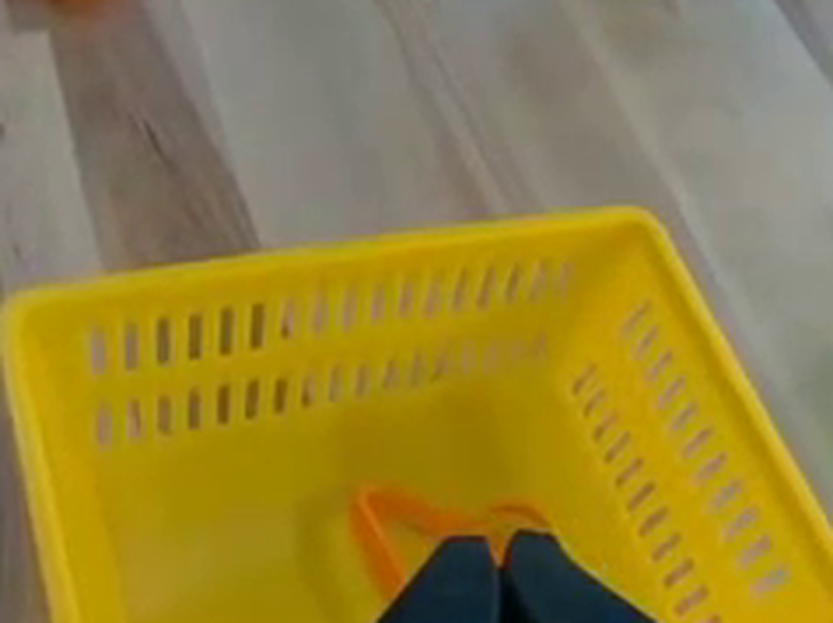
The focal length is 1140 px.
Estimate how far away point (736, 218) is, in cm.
36.2
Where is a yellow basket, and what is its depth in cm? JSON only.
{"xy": [474, 369], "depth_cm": 29.2}
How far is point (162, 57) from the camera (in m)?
0.348
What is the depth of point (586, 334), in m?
0.290
